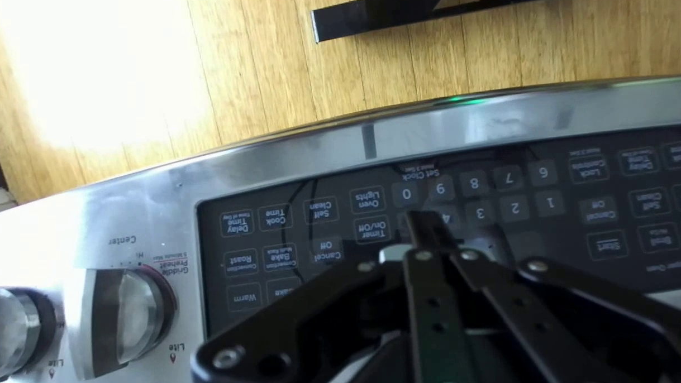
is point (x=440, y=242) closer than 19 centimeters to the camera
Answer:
yes
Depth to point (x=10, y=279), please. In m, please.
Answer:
Roughly 0.242 meters.
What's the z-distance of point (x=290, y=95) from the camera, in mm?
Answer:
Point (x=290, y=95) sits about 1105 millimeters away.
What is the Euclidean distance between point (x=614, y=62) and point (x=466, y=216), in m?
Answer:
Best guess: 1.106 meters.
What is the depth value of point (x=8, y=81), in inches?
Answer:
The depth is 45.2 inches.
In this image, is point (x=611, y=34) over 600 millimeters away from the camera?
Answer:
yes
